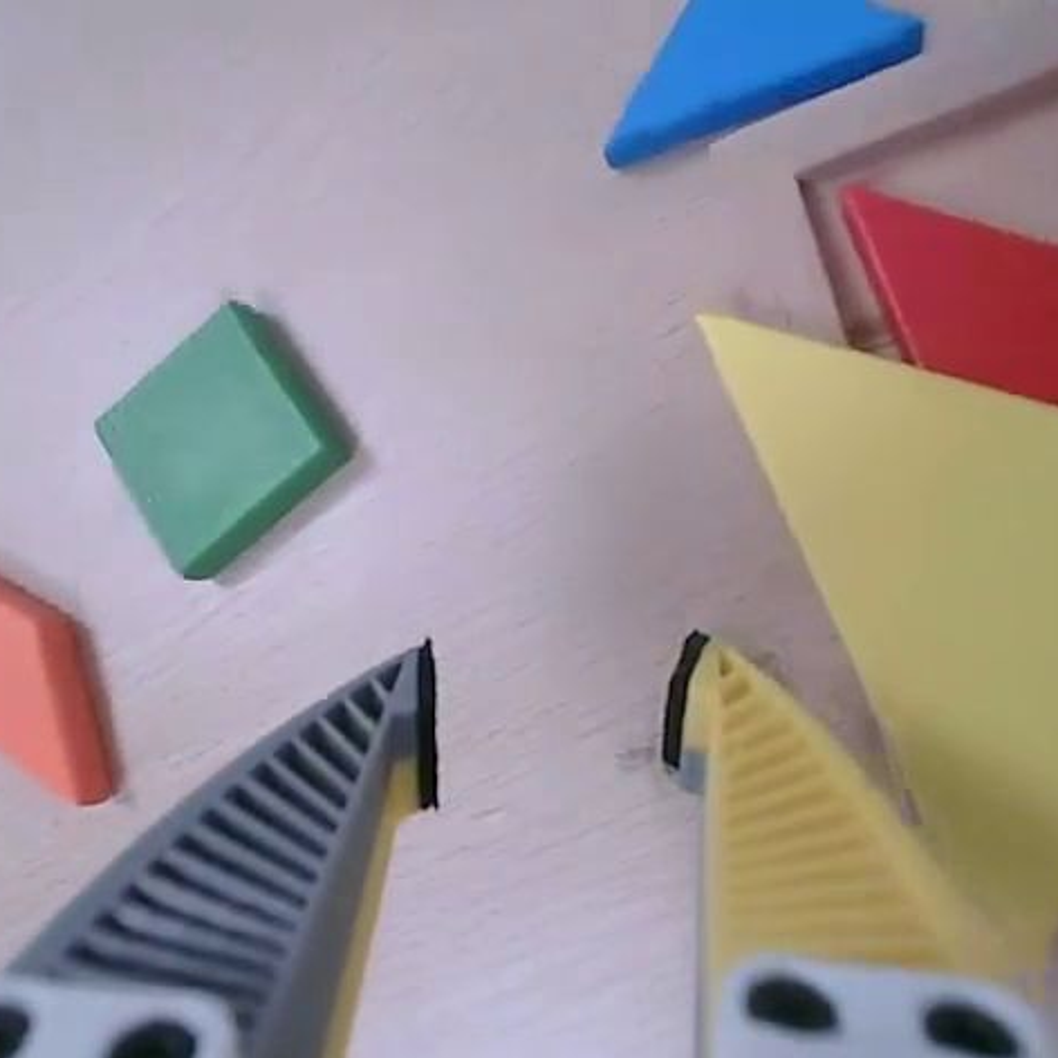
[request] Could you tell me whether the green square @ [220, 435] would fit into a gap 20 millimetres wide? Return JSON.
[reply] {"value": false}
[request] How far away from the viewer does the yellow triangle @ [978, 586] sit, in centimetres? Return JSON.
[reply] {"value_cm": 13.7}
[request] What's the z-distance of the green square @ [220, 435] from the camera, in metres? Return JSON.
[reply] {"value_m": 0.176}
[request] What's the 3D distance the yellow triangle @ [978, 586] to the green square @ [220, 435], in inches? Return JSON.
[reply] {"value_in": 4.7}
